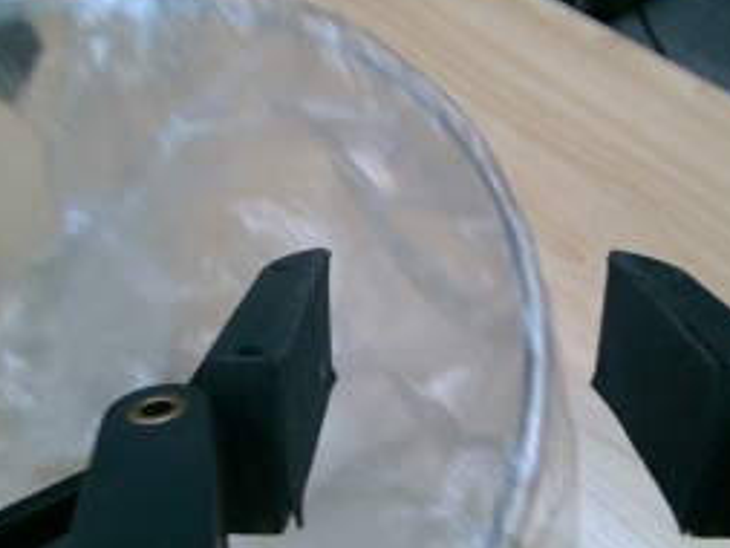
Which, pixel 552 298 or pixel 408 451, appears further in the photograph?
pixel 552 298

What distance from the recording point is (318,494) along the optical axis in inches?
9.21

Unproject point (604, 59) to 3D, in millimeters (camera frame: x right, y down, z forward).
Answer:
(158, -141, 396)

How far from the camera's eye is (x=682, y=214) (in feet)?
1.032

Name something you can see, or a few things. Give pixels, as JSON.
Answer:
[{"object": "container", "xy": [165, 197]}]

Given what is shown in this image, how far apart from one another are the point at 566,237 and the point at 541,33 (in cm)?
18.0

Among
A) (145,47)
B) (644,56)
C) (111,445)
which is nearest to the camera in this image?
(111,445)

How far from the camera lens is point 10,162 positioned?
0.528 feet

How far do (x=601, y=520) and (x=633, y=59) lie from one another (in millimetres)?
301

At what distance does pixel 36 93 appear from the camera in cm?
15.2

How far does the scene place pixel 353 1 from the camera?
0.437m

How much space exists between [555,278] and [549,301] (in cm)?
1.4

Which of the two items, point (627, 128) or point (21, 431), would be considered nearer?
point (21, 431)

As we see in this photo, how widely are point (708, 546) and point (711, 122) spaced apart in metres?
0.249

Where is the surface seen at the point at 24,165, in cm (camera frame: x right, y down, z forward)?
(-8.5, -2.7, 16.3)

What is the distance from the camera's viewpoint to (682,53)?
4.774 ft

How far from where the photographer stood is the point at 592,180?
1.084 feet

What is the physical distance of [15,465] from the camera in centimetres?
24.1
